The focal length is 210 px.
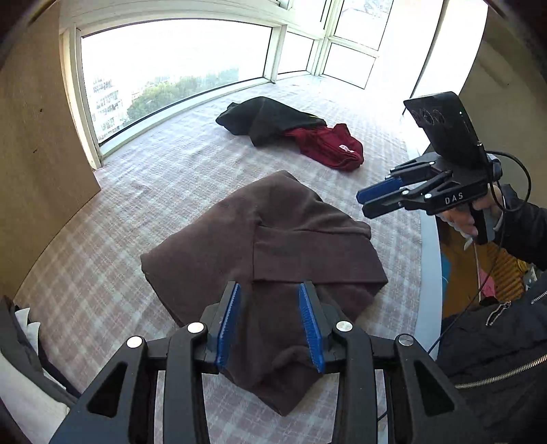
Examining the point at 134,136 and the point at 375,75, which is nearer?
the point at 134,136

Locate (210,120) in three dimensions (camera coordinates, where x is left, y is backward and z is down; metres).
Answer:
(0.152, -0.466, -0.275)

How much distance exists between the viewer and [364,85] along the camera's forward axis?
113.4cm

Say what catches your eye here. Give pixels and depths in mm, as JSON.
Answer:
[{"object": "black garment", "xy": [267, 115], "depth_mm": 413}, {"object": "brown fleece garment", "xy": [273, 232], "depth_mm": 233}]

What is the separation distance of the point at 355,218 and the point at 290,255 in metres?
0.180

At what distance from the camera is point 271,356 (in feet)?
0.546

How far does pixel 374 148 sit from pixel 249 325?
0.578 metres

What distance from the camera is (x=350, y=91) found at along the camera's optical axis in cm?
100.9

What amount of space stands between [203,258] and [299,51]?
1.373 m

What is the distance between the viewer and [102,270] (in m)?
0.214

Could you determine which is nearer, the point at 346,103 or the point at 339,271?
the point at 339,271

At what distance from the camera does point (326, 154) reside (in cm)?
42.2

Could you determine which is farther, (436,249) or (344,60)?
(344,60)

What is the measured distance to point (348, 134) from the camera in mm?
435

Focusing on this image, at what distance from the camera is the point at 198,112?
1.606ft

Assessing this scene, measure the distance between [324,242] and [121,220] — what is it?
0.292 meters

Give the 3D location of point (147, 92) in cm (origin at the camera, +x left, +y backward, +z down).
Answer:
(31.5, -38.1, -35.0)

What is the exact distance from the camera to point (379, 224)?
1.154ft
